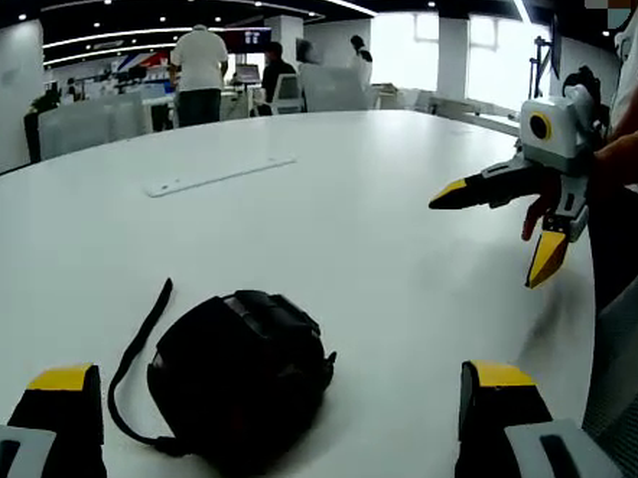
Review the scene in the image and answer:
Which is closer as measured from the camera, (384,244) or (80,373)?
(80,373)

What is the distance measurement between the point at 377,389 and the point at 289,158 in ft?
1.734

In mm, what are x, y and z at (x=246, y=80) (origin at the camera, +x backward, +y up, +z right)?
(-3961, 2323, -1049)

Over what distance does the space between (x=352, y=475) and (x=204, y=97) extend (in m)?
3.249

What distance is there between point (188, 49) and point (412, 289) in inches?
127.51

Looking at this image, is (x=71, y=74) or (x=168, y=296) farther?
(x=71, y=74)

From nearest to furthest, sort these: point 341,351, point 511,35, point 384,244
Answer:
point 341,351
point 384,244
point 511,35

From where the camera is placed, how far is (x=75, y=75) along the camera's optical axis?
4223 millimetres

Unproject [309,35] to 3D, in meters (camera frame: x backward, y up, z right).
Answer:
(-6.279, 4.952, -0.151)

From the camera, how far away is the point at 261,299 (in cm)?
13.7

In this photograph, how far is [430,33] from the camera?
463.0cm

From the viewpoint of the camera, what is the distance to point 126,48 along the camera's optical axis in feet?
15.141

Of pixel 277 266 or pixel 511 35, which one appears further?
pixel 511 35

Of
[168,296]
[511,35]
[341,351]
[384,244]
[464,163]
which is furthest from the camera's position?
[511,35]

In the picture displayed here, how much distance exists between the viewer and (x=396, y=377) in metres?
0.190

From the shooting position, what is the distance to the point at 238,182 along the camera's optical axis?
0.488 m

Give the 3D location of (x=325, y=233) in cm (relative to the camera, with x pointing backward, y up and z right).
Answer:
(-35.5, 0.7, 0.7)

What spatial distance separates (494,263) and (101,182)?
656 millimetres

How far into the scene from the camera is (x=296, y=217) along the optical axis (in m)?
0.388

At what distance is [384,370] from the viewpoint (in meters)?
0.195

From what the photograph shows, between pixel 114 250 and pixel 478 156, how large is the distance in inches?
35.08

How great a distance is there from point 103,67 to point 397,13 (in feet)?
20.911

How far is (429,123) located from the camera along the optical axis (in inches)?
50.95
